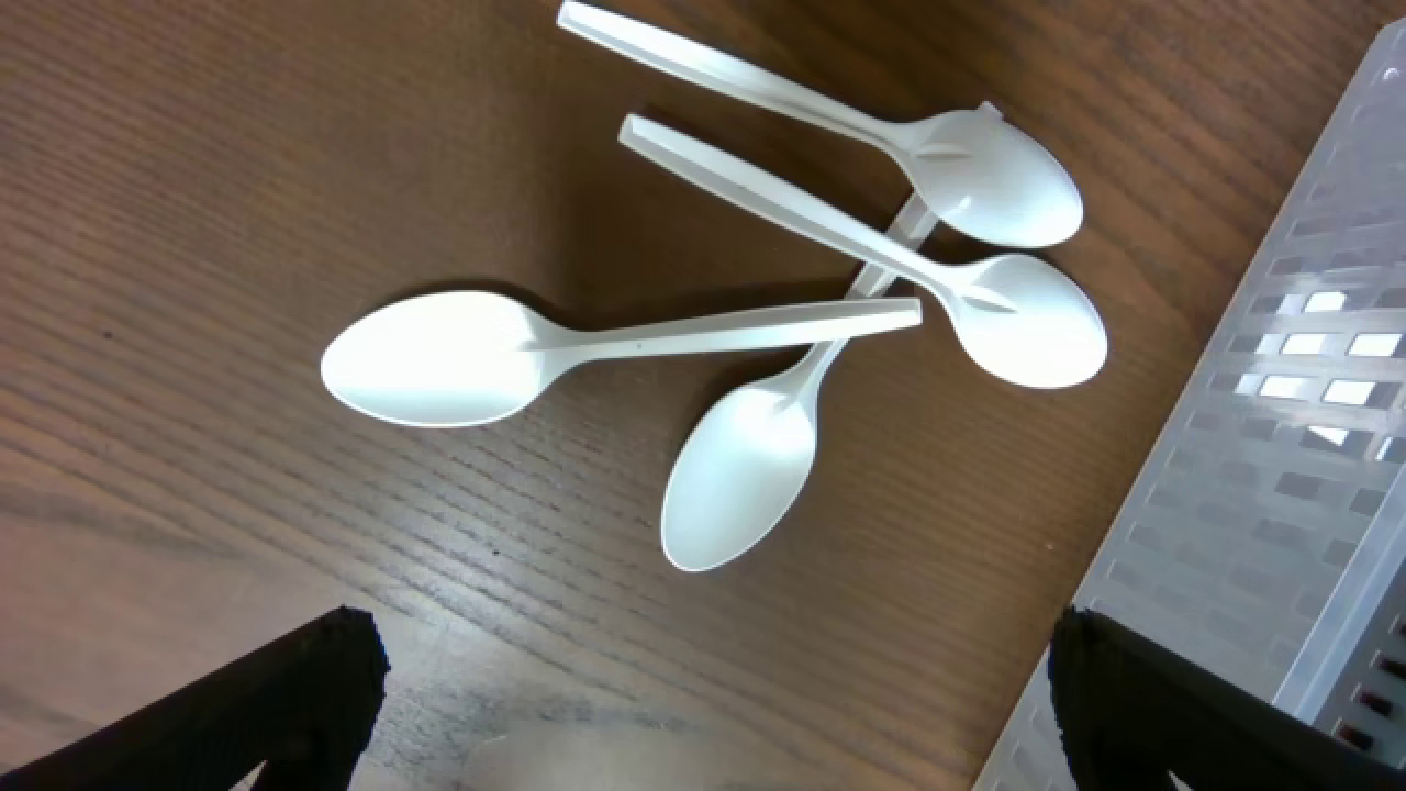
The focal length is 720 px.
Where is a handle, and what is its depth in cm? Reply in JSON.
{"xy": [787, 326], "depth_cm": 20.7}
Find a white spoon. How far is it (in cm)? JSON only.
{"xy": [447, 361], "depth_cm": 19.7}
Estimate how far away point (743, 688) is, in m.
0.229
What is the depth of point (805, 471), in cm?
21.5
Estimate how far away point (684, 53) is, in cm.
20.2
